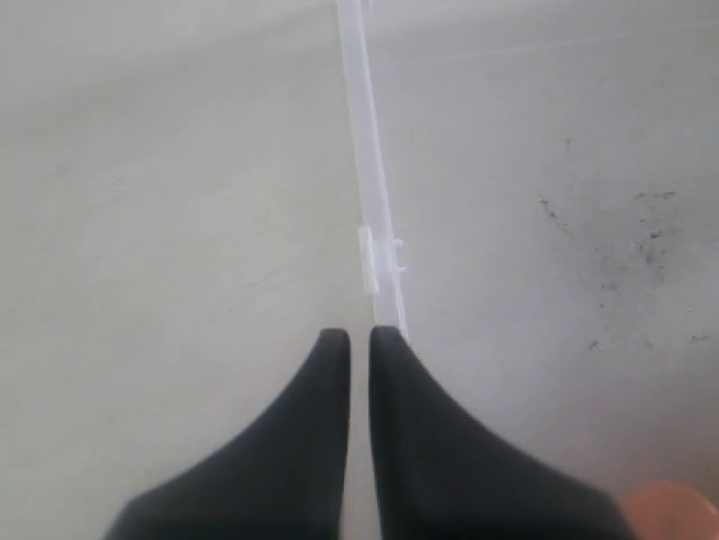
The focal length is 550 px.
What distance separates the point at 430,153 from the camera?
272 mm

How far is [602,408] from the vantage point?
226 millimetres

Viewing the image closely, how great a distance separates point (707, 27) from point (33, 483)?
14.99 inches

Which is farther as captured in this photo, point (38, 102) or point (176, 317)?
point (38, 102)

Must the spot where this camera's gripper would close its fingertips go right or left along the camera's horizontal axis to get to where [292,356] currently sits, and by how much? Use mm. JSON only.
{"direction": "left", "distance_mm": 30}

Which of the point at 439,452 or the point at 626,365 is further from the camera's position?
the point at 626,365

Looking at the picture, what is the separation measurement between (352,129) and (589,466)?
18.4 centimetres

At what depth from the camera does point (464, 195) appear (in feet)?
0.859

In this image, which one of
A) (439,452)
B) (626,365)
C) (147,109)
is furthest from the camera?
(147,109)

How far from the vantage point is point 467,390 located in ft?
0.760

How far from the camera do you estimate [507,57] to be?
0.287 metres

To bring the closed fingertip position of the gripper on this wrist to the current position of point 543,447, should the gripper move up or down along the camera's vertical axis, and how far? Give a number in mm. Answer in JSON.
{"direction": "down", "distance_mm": 49}

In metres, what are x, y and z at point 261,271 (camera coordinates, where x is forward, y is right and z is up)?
(0.260, -0.045, -0.013)

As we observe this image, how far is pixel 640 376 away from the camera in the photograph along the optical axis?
0.749 feet

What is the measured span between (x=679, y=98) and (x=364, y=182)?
15.7 centimetres

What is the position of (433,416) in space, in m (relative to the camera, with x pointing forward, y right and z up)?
(0.081, 0.011, -0.025)

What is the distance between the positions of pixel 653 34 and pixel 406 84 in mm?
127

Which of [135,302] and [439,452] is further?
[135,302]

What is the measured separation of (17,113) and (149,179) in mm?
92

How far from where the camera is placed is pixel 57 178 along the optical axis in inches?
11.30

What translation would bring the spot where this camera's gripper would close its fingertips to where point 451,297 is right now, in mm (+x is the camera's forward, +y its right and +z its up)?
(127, 40, 8)

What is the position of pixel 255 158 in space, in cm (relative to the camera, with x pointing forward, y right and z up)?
(28.2, -5.2, 4.4)

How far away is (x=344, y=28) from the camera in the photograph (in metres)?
0.305

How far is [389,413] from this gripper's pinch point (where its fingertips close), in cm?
3.5

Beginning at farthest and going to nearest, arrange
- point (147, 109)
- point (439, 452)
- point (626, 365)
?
point (147, 109)
point (626, 365)
point (439, 452)

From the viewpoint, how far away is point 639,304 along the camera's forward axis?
0.238m

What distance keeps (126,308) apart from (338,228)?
0.106m
